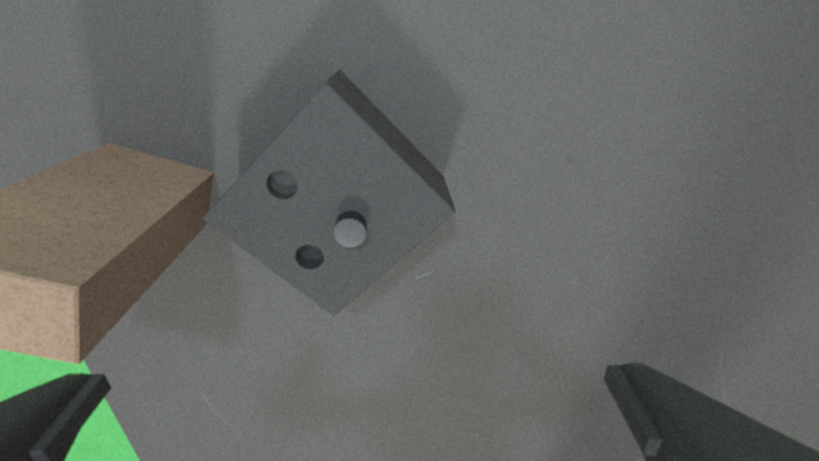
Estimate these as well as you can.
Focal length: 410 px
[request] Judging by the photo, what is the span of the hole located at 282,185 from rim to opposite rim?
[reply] about 1.2 centimetres
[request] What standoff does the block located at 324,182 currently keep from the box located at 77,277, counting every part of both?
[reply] about 1.2 centimetres
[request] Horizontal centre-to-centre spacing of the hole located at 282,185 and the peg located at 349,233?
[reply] about 3.2 centimetres
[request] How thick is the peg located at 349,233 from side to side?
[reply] about 1.3 centimetres
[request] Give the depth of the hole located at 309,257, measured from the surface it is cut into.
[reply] about 0.8 centimetres
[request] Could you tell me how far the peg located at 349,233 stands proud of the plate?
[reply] about 0.8 centimetres
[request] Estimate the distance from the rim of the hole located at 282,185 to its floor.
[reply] about 0.5 centimetres
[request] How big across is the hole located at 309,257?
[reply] about 1.2 centimetres
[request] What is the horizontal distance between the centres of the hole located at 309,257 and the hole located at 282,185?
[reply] about 3.4 centimetres
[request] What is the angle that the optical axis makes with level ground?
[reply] about 63 degrees
